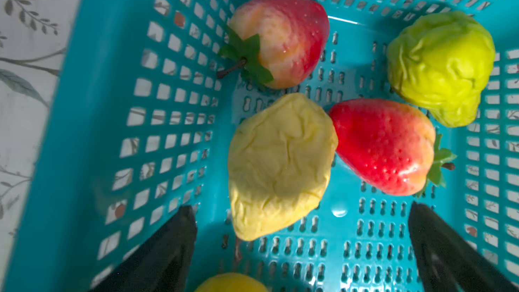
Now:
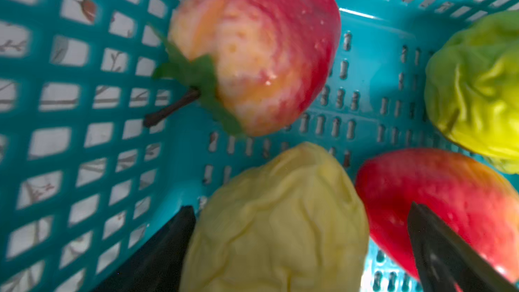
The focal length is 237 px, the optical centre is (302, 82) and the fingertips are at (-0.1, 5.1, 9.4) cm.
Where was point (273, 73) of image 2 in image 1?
[289, 45]
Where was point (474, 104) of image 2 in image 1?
[410, 67]
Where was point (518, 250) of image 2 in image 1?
[422, 148]
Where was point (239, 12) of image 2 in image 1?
[271, 13]
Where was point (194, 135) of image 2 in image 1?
[234, 98]
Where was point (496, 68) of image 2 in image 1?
[419, 44]
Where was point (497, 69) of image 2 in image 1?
[420, 44]
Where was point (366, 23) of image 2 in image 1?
[349, 26]
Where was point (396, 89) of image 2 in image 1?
[370, 71]
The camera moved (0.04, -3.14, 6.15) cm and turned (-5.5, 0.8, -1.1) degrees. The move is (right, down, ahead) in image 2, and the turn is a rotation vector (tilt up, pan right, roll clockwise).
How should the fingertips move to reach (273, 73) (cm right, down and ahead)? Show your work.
In image 1: (289, 45)
Lens distortion: small
With the camera's turn undone = (289, 45) rotated by (5.5, -0.8, 1.1) degrees = (286, 21)
Shift in y = 21 - 73 = -52 px
Pixels from centre = 21 - 82 = -61 px
Depth = (focal length * move down - pixels from centre * move ahead) / shift = (237 * (-3.14) - (-61) * 6.15) / (-52) = (-744.18 - (-375.15)) / (-52) = -369.03 / (-52) = 7.1 cm
Right of the camera = (x - centre x) * depth / focal length = (273 - 302) * 7.1 / 237 = -0.9 cm
Down from the camera = (y - centre y) * depth / focal length = (73 - 82) * 7.1 / 237 = -0.3 cm
From the fingertips = (right, down, depth) - fingertips = (-0.9, -0.3, 7.1) - (-0.1, 5.1, 9.4) = (-0.8, -5.4, -2.3) cm
Would the fingertips close on that exact spot? no
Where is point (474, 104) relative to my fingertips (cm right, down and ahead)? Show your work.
In image 1: (410, 67)
Lens distortion: small
With the camera's turn undone = (410, 67) rotated by (5.5, -0.8, 1.1) degrees = (408, 46)
Shift in x = 408 - 474 = -66 px
Pixels from centre = 408 - 302 = 106 px
Depth = (focal length * move right - pixels from centre * move ahead) / shift = (237 * 0.04 - 106 * 6.15) / (-66) = (9.48 - 651.9) / (-66) = -642.42 / (-66) = 9.7 cm
Right of the camera = (x - centre x) * depth / focal length = (474 - 302) * 9.7 / 237 = 7.0 cm
Down from the camera = (y - centre y) * depth / focal length = (104 - 82) * 9.7 / 237 = 0.9 cm
From the fingertips = (right, down, depth) - fingertips = (7.0, 0.9, 9.7) - (-0.1, 5.1, 9.4) = (7.1, -4.2, 0.3) cm
Would the fingertips close on that exact spot? no
